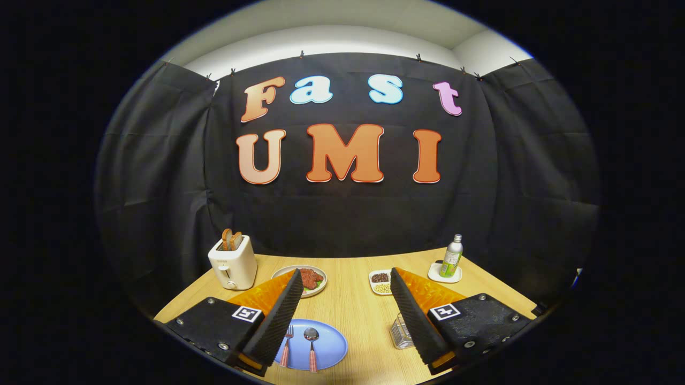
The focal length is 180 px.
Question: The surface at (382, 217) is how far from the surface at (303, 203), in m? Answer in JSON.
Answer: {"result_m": 0.377}

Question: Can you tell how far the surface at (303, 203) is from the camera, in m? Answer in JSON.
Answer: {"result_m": 0.792}

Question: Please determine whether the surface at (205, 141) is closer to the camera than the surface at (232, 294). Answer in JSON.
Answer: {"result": false}

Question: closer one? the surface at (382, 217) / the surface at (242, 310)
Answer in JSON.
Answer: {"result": "surface at (242, 310)"}

